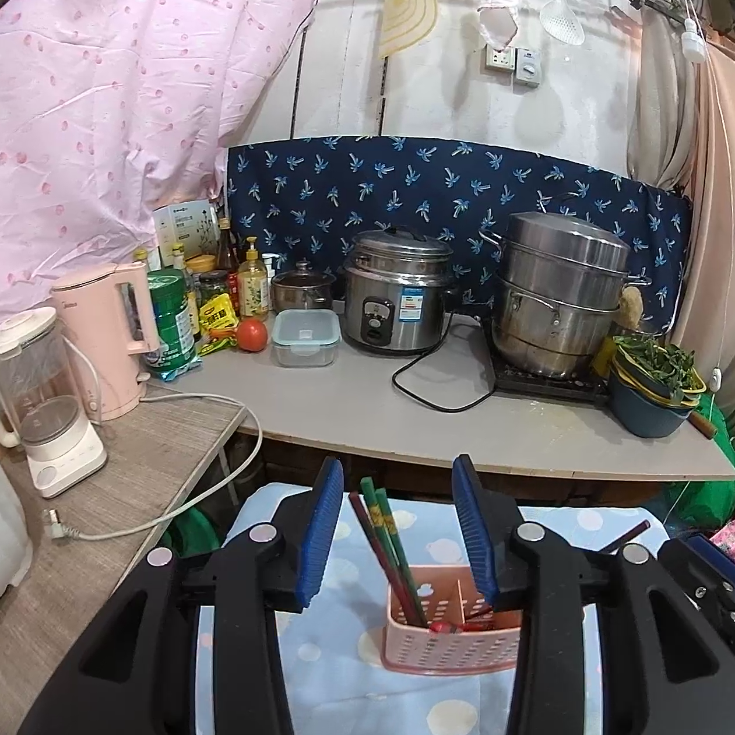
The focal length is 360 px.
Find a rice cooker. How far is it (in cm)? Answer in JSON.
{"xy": [396, 301], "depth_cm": 74.8}
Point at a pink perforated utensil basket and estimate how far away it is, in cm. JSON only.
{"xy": [448, 640], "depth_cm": 22.0}
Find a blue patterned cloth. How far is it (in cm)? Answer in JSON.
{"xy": [349, 675], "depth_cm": 27.1}
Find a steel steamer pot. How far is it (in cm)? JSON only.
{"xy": [559, 295], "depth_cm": 62.4}
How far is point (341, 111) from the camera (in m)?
0.89
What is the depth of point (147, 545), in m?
0.30
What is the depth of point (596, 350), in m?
0.71
